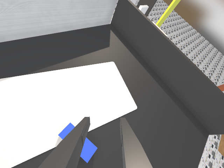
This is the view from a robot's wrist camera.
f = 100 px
[INFO] gripper-frame offset to the block: left 0.069 metres, down 0.195 metres, forward 0.141 metres
